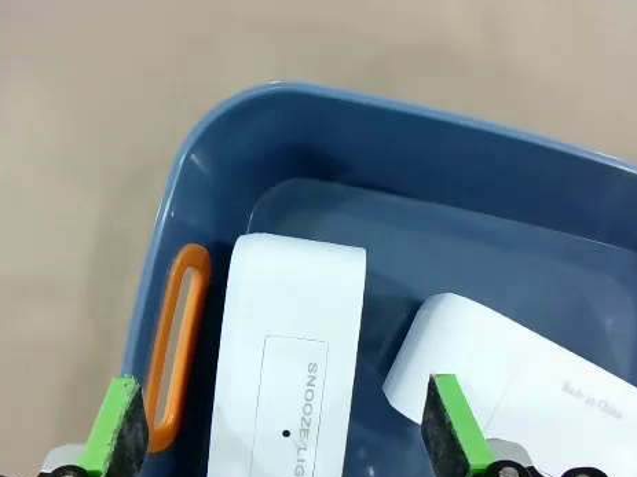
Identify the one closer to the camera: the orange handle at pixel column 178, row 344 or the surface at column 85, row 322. Closer: the orange handle at pixel column 178, row 344
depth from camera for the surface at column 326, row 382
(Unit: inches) It's 6.3 in away.
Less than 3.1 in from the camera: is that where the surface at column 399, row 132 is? No
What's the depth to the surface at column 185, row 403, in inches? 7.6 in.
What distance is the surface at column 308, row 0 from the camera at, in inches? It's about 11.0 in away.
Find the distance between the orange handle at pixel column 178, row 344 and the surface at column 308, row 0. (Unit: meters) About 0.213 m apart.
